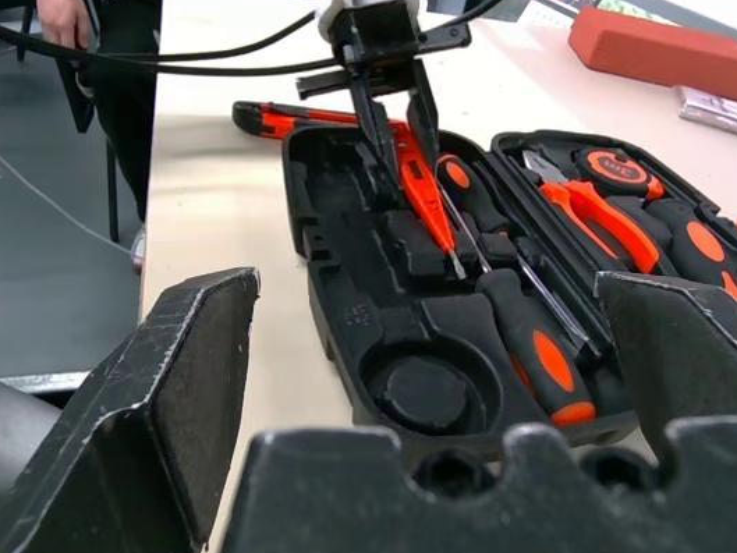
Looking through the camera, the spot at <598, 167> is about 385 mm away.
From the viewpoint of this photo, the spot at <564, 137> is 414 mm away.
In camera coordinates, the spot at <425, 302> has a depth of 250 mm.
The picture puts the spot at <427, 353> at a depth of 236 mm.
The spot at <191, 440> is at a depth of 67 mm.
